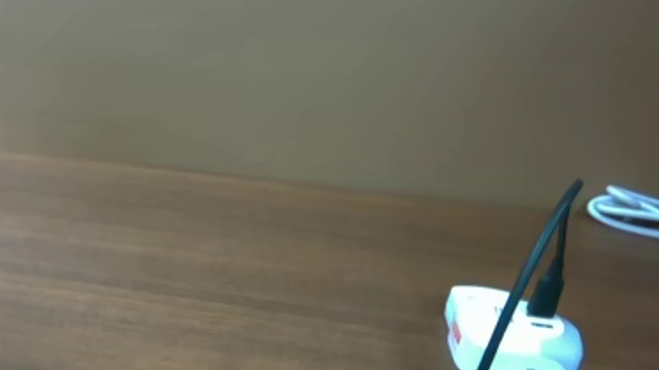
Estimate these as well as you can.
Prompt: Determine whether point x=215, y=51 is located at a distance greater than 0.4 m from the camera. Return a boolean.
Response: True

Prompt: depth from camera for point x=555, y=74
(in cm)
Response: Close to 60 cm.

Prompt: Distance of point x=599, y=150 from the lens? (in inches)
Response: 25 in.

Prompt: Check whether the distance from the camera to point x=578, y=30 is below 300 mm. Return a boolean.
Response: False

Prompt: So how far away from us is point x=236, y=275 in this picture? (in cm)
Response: 46 cm.

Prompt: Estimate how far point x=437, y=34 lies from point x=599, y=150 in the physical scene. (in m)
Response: ~0.21 m

